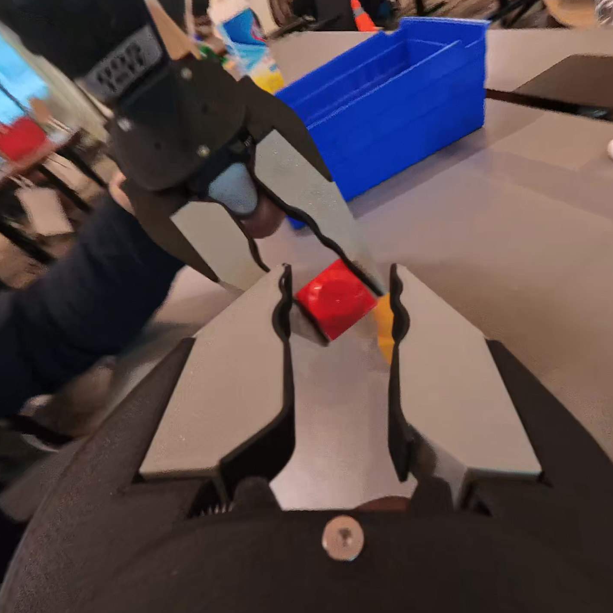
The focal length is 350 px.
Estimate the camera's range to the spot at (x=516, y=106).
~15.3 inches
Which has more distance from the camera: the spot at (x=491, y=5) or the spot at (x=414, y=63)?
the spot at (x=491, y=5)
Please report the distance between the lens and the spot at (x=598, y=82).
~13.6 inches
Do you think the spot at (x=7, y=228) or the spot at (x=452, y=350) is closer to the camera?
the spot at (x=452, y=350)
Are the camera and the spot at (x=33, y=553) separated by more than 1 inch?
yes
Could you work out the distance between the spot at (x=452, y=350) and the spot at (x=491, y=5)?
~164.1 inches
